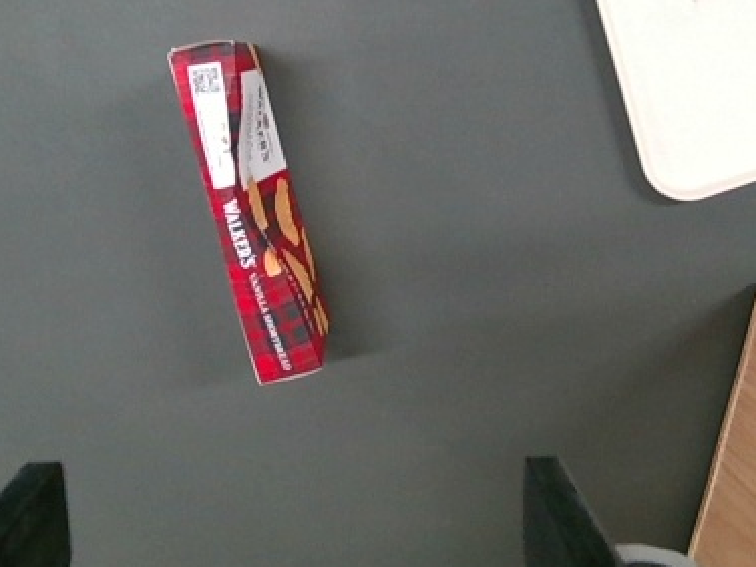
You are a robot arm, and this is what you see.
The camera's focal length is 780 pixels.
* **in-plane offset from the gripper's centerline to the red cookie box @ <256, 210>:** left 43 millimetres, up 1 millimetre
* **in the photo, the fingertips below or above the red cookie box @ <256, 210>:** below
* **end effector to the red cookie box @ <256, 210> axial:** 329 millimetres
